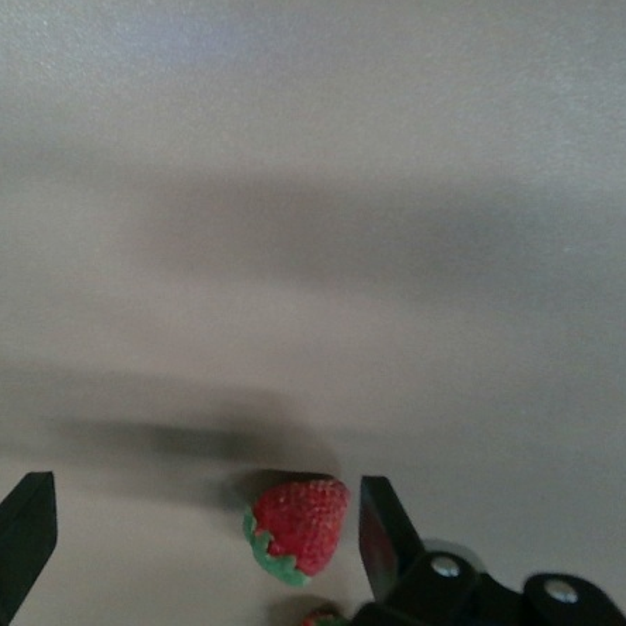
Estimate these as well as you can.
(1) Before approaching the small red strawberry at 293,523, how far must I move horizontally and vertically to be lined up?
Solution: That's 2.5 cm to the right and 1.5 cm down.
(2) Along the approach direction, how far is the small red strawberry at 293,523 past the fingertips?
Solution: 0.6 cm along the approach axis.
